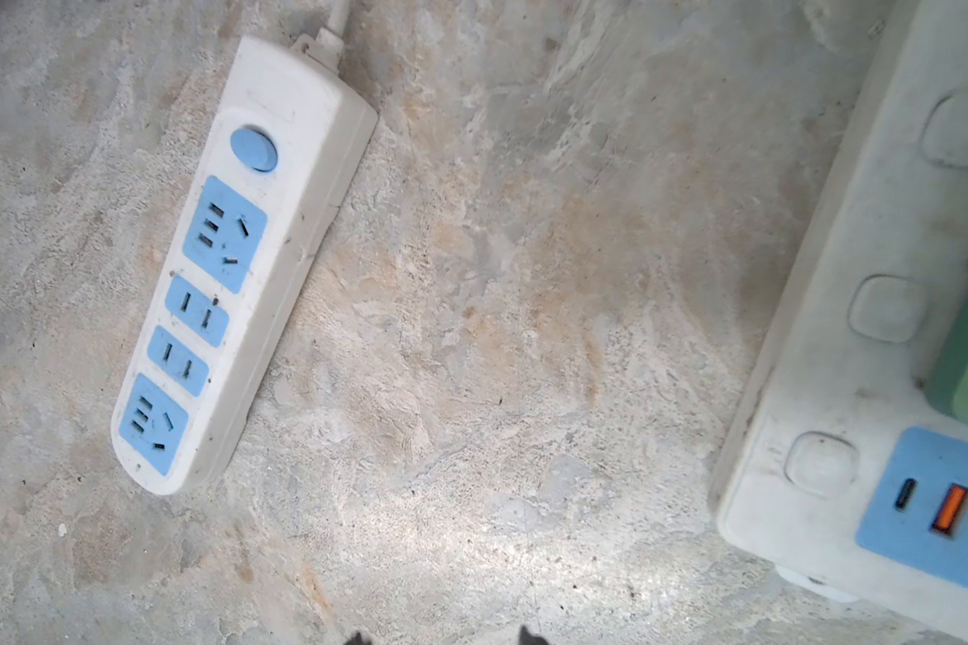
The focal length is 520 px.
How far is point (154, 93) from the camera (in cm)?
25.8
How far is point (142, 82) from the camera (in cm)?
26.0
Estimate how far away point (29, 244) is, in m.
0.302
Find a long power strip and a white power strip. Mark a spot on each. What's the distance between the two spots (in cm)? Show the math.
Long power strip: at (293, 123), depth: about 19.9 cm
White power strip: at (898, 508), depth: about 14.4 cm
Offset in the image plane: about 22.0 cm
Depth offset = 19.9 - 14.4 = 5.5 cm
Total distance = sqrt(offset in the image plane^2 + depth offset^2) = sqrt(22.0^2 + 5.5^2) = 22.7 cm
